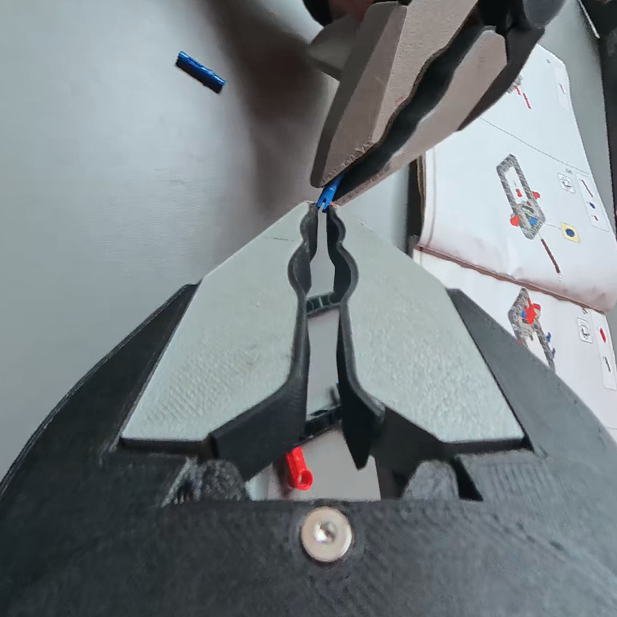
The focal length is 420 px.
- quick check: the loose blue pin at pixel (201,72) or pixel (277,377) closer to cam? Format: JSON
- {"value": "pixel (277,377)"}
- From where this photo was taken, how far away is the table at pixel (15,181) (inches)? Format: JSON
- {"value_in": 5.9}
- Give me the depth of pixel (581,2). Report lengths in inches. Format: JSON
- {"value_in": 17.0}
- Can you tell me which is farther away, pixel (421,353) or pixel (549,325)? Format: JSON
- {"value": "pixel (549,325)"}
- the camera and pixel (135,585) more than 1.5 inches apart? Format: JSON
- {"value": true}
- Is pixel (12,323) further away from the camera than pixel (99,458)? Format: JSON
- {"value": true}
